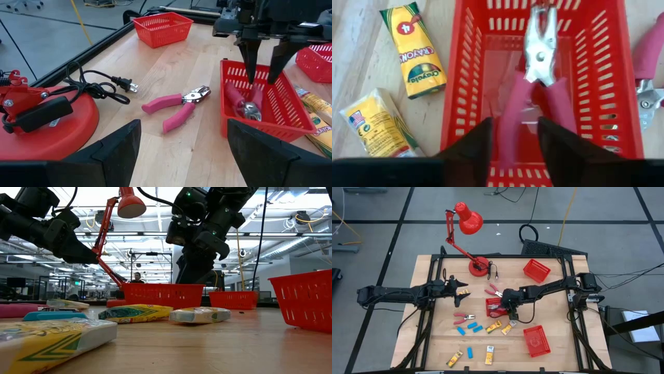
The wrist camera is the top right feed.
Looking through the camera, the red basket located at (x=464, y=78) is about 11.6 cm away.
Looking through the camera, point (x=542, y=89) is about 15.2 cm away.
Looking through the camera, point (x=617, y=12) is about 10.5 cm away.
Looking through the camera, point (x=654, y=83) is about 15.3 cm away.
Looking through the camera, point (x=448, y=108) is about 9.5 cm away.
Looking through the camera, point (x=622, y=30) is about 10.2 cm away.
